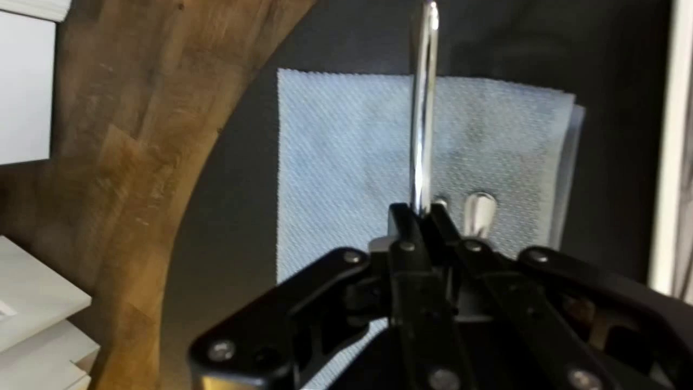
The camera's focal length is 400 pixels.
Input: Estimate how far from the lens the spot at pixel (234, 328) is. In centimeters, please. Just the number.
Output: 9.1
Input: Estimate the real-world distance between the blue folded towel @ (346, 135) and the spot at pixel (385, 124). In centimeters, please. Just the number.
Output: 3.1
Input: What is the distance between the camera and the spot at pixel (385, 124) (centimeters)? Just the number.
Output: 29.3
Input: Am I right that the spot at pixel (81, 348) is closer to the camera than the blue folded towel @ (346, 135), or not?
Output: Nope
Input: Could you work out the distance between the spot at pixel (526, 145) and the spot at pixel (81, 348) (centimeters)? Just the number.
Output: 182.3
